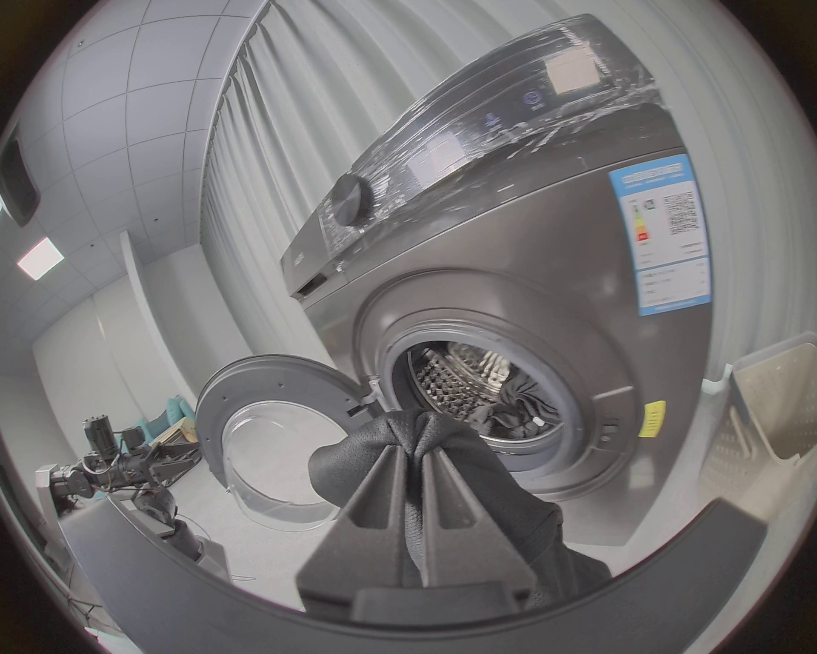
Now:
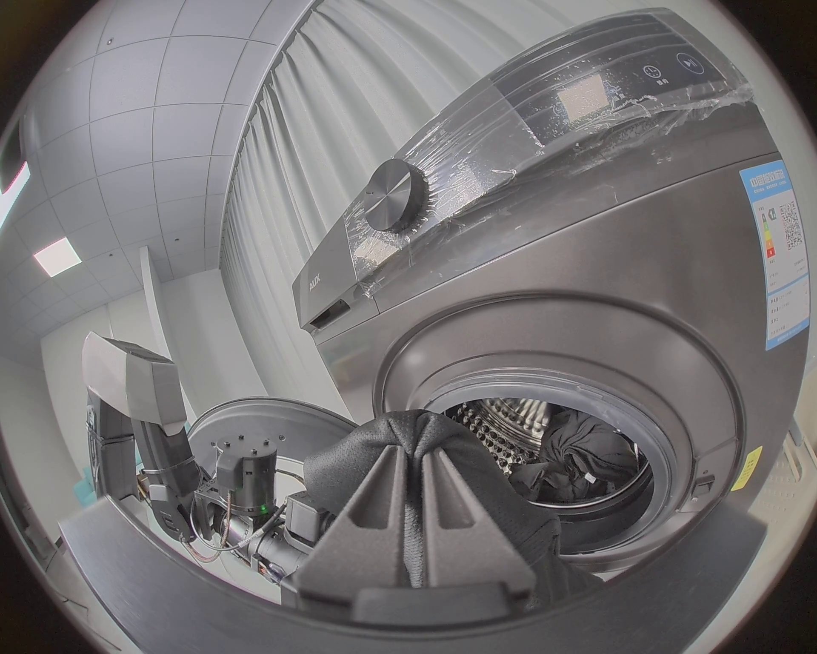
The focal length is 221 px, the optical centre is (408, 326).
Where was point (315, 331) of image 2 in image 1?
[301, 298]
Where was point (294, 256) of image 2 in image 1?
[276, 227]
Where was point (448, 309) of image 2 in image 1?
[392, 278]
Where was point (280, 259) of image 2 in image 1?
[263, 230]
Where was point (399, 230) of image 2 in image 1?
[357, 224]
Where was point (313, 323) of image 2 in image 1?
[299, 292]
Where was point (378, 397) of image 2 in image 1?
[354, 346]
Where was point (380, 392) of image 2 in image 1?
[356, 342]
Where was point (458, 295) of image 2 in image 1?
[398, 269]
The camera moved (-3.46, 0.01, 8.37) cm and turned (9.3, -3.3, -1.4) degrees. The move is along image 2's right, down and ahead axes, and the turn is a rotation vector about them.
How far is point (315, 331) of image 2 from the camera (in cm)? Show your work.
In image 1: (301, 298)
Lens distortion: small
Without the rotation = (301, 298) rotated by (-9.3, 3.3, 1.4) degrees = (317, 332)
Parallax in x = 317 − 315 = 2 px, too small to triangulate
Depth by eye ≈ 35.7 cm
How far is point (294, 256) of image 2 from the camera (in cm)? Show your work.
In image 1: (276, 227)
Lens distortion: too large to triangulate
Depth by eye ≈ 129.8 cm
